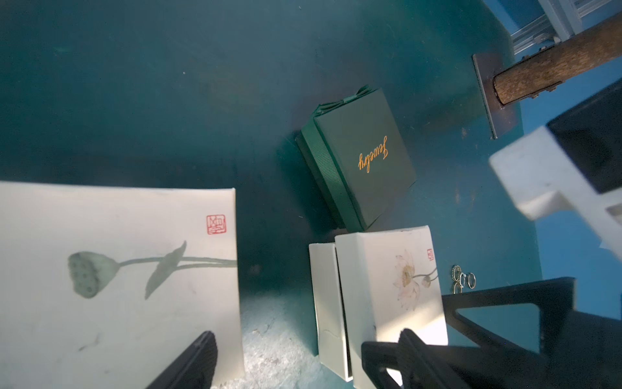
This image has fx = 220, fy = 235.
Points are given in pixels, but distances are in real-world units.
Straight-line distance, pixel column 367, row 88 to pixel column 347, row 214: 0.097 metres.
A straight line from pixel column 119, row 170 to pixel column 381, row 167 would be 0.168 metres long.
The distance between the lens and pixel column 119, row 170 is 0.116 metres.
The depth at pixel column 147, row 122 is 0.124 metres.
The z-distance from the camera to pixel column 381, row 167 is 0.172 metres.
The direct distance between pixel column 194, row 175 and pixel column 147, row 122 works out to 0.036 metres.
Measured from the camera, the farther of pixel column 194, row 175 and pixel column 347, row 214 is pixel column 347, row 214.
